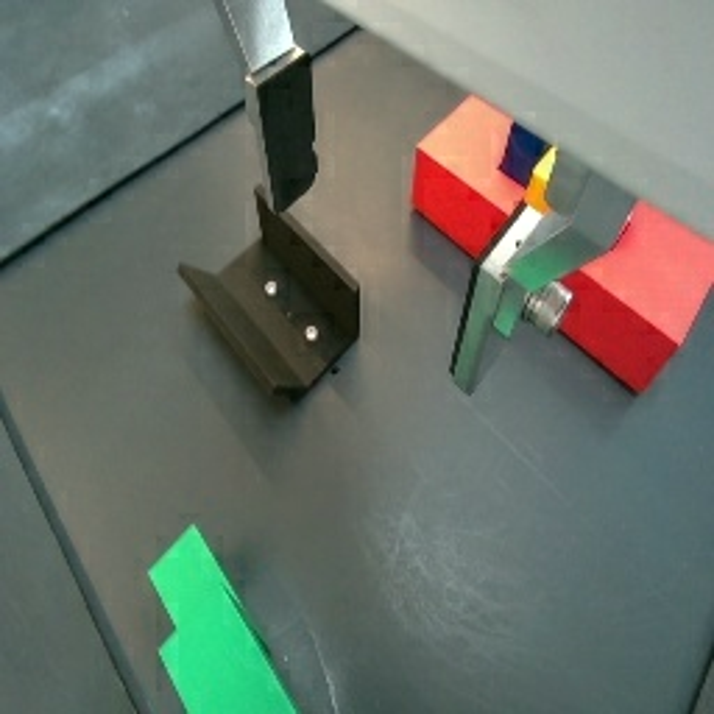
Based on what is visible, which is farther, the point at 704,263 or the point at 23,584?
the point at 704,263

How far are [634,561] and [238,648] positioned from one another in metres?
0.256

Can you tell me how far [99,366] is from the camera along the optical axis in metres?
0.351

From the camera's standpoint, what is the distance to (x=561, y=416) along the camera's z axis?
1.076ft

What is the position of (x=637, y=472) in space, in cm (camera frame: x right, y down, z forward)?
(20.6, 6.2, 30.8)

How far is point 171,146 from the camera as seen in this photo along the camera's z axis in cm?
46.1

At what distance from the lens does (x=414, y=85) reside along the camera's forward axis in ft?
1.696

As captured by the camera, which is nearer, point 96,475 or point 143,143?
point 96,475

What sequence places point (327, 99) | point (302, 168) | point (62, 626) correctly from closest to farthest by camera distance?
point (302, 168) < point (62, 626) < point (327, 99)

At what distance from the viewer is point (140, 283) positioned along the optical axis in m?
0.389

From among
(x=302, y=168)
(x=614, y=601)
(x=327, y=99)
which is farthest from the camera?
(x=327, y=99)

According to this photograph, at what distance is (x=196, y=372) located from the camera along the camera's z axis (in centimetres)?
34.8

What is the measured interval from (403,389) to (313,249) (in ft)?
0.350

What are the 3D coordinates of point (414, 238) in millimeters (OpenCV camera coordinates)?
(61, -83, 409)

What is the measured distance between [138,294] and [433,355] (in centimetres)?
26.0

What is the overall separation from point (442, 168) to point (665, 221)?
17.7cm

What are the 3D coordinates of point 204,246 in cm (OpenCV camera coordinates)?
(-13.5, -7.7, 40.7)

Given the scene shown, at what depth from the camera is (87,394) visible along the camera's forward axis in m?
0.340

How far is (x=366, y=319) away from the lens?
1.211 feet

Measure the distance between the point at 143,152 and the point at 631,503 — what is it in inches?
19.50

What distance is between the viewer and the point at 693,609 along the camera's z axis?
270 millimetres

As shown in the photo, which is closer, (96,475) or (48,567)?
(48,567)

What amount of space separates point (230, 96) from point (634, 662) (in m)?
0.524
